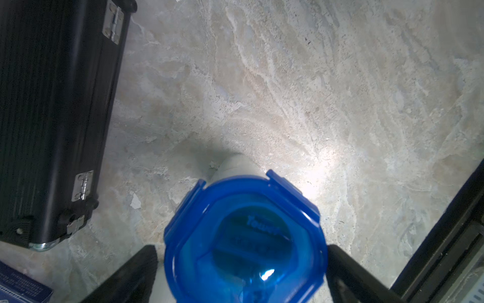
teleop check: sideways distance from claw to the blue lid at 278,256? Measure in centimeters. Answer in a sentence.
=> Seen from the wrist camera, the blue lid at 278,256 is offset from the fingertips by 2.2 cm right.
